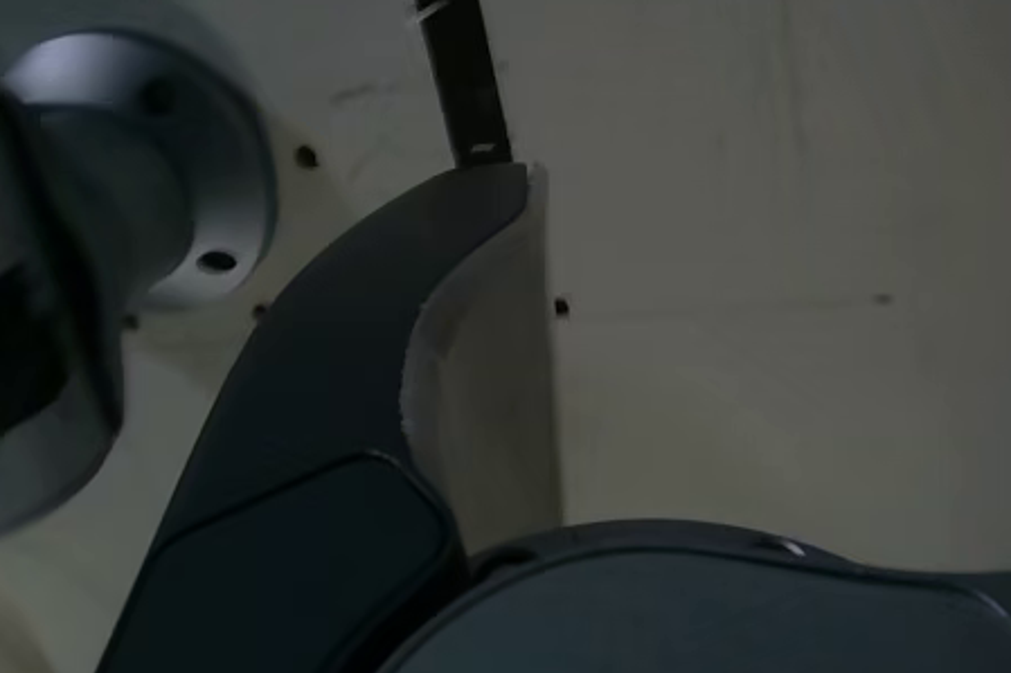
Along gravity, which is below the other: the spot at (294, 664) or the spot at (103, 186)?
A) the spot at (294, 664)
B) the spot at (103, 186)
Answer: B) the spot at (103, 186)
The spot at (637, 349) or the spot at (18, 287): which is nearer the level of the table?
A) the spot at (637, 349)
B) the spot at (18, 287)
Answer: A) the spot at (637, 349)
